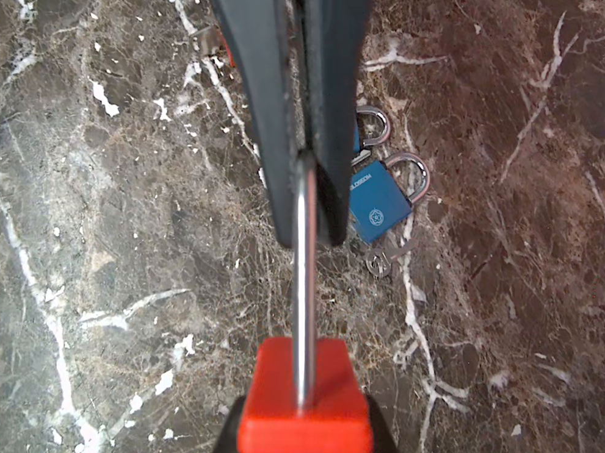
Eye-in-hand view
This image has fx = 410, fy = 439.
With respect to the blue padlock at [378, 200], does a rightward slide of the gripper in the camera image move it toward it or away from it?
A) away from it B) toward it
B) toward it
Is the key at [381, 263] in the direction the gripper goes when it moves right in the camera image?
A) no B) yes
B) yes
